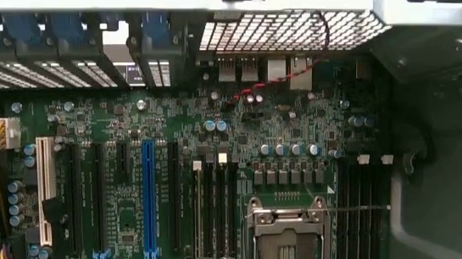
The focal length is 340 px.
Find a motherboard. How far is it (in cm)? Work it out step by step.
Location: (173, 180)
Endpoints: (10, 214), (338, 181)
Span in pixels = √((338 - 10)² + (214 - 181)²) = 330 px
Physical span ≈ 27.6 cm
Depth = focal length × physical span / span in pixels = 340 × 27.6 / 330 = 28.4 cm
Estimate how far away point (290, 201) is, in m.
0.29
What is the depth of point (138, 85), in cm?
26.9
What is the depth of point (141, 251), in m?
0.28
